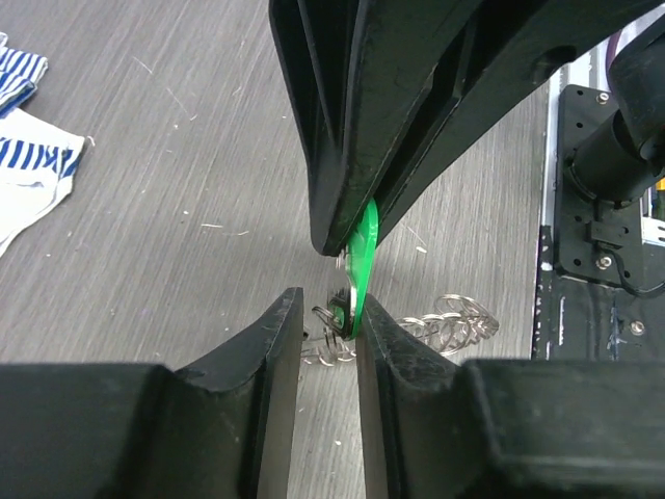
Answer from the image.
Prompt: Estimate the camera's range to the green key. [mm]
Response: 114

